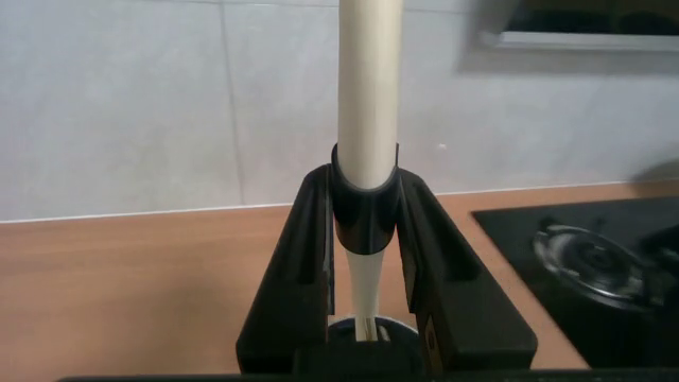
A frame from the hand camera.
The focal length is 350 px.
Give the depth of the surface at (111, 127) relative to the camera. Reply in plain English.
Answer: The estimated depth of the surface at (111, 127) from the camera is 24.5 inches.
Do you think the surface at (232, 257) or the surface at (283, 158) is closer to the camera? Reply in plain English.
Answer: Of the surface at (283, 158) and the surface at (232, 257), the one nearer the lens is the surface at (232, 257).
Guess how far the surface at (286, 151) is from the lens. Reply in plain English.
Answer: The surface at (286, 151) lies at roughly 28.6 inches from the camera.
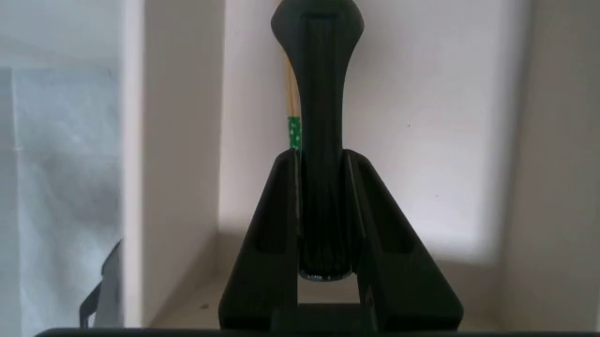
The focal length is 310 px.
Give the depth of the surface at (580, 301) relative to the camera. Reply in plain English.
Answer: The estimated depth of the surface at (580, 301) from the camera is 7.9 inches.
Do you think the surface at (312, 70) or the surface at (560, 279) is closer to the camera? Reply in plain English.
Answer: Of the surface at (560, 279) and the surface at (312, 70), the one nearer the lens is the surface at (312, 70).
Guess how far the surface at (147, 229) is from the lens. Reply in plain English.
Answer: The surface at (147, 229) lies at roughly 10.1 inches from the camera.
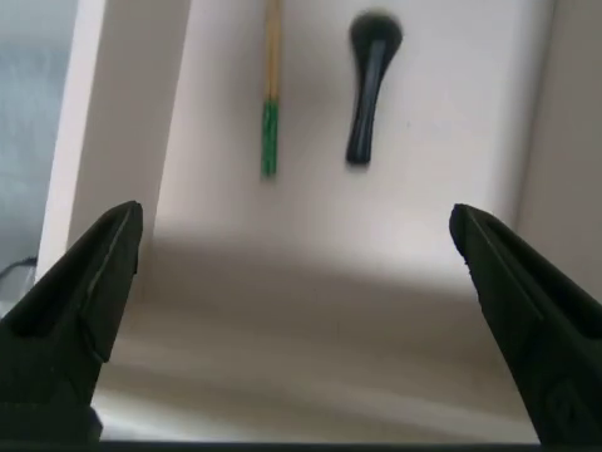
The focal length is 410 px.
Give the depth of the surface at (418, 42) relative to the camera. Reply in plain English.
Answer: The estimated depth of the surface at (418, 42) from the camera is 14.9 inches.
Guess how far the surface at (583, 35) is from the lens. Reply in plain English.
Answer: The surface at (583, 35) lies at roughly 12.4 inches from the camera.
